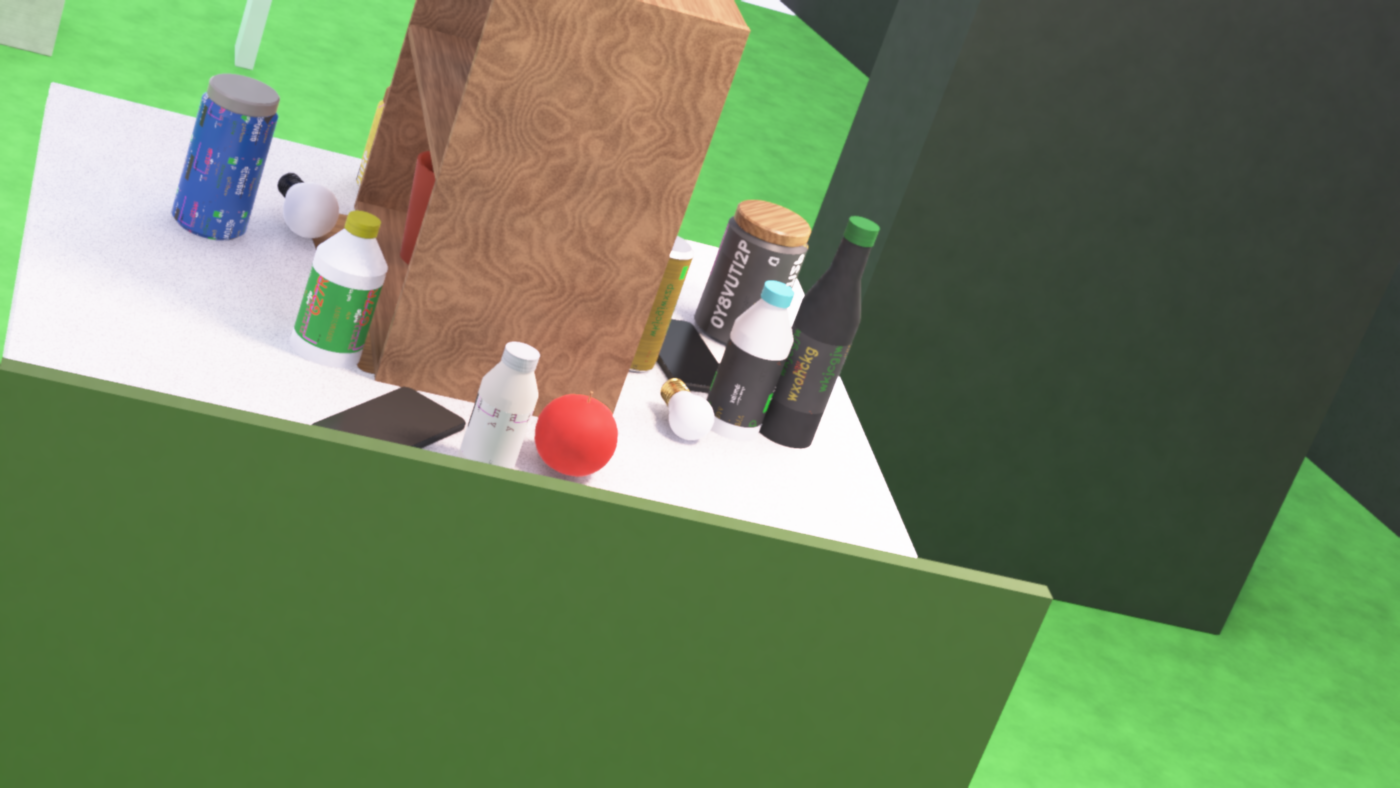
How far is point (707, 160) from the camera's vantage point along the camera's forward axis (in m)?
6.001

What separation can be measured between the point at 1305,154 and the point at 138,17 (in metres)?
2.586

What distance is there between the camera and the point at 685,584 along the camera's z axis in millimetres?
2119

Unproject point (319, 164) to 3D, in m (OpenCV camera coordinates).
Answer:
(-0.403, -0.243, 2.816)

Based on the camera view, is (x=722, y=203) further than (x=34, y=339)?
Yes

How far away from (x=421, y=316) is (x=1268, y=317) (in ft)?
7.614

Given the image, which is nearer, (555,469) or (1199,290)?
(555,469)

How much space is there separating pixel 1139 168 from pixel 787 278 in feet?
5.358

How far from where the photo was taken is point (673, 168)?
235.5cm

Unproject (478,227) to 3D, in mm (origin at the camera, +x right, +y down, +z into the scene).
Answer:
(-196, -147, 2351)

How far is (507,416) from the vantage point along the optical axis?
227.4cm

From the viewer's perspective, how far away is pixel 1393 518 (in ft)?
17.619

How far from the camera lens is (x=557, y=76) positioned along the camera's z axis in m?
2.297

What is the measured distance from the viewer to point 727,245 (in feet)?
8.901

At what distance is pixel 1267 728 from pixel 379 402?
2.459 metres

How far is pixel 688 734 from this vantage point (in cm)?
218.7

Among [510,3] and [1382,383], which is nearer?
[510,3]
